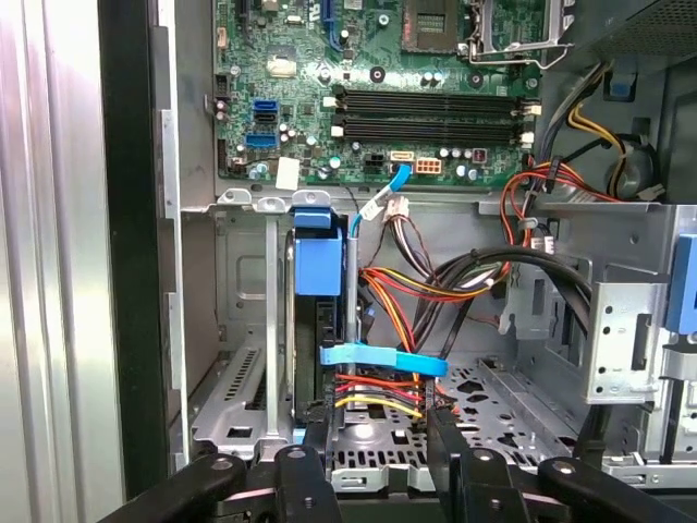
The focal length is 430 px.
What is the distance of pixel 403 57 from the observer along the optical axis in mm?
323

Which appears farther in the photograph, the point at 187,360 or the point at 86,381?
the point at 86,381

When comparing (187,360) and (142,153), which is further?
(187,360)

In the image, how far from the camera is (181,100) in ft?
0.807

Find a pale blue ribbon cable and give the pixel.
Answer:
(381,357)

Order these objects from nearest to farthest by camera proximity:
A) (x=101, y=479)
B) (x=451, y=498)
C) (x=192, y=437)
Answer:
(x=451, y=498), (x=192, y=437), (x=101, y=479)

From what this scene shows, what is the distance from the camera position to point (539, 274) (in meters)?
0.307

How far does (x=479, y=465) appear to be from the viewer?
10.1 cm

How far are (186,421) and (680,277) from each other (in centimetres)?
23.7

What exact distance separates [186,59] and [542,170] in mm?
250

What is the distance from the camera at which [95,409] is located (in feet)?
1.199

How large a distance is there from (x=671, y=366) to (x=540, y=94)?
0.723ft

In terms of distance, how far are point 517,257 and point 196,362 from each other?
0.725ft

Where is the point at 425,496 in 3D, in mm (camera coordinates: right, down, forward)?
(37, 110, 205)

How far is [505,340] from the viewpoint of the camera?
37.2 cm

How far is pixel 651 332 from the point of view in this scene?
0.207 metres

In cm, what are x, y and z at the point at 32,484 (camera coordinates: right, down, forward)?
(-27.5, 18.9, 37.0)

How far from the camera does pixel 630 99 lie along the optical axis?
34.2cm
